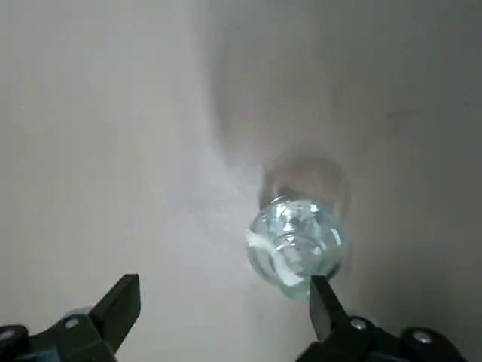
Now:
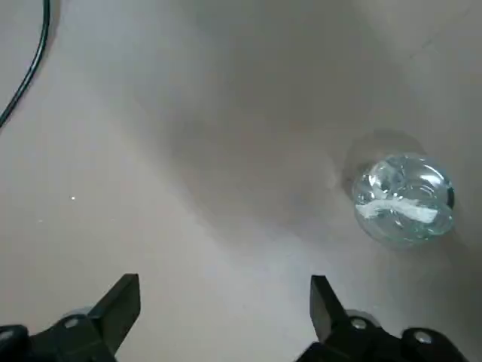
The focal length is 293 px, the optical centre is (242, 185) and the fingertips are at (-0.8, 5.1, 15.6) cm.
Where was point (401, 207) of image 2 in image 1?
[274, 258]
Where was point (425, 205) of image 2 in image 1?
[297, 268]
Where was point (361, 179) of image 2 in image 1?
[273, 203]
